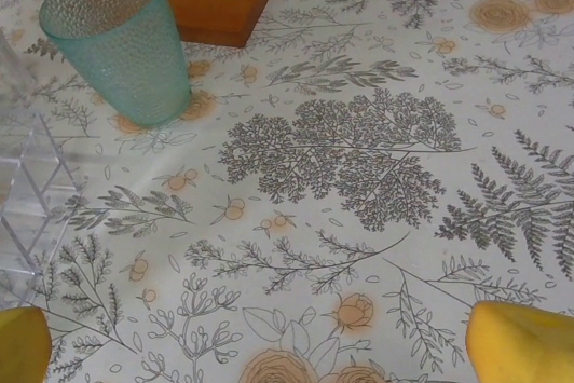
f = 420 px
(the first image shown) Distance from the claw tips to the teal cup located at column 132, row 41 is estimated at 19.5 centimeters.
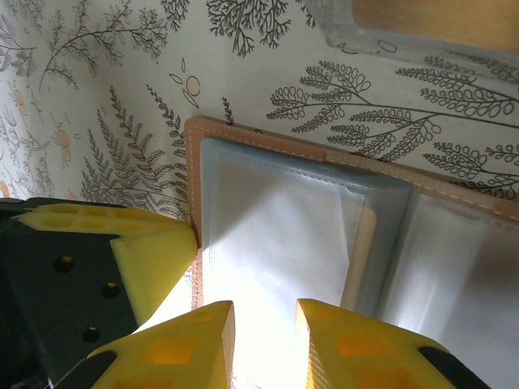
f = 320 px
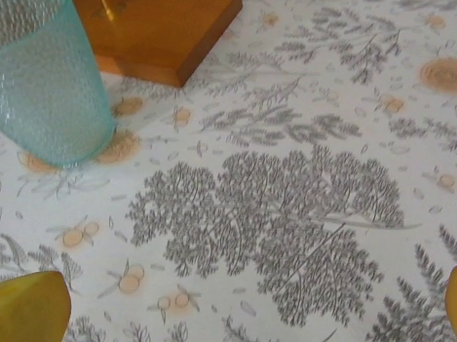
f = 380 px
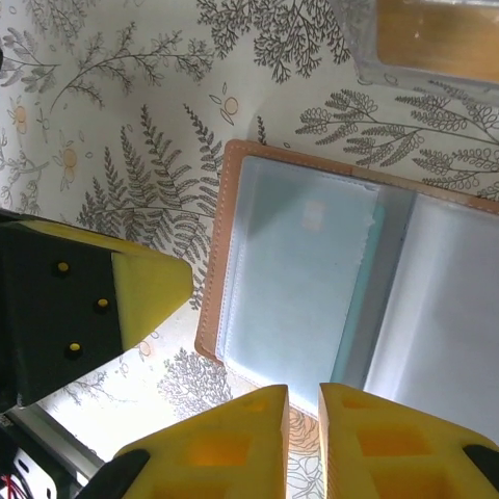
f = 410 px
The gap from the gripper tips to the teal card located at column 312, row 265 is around 6.8 centimeters.
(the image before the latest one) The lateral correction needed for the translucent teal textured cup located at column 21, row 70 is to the left.
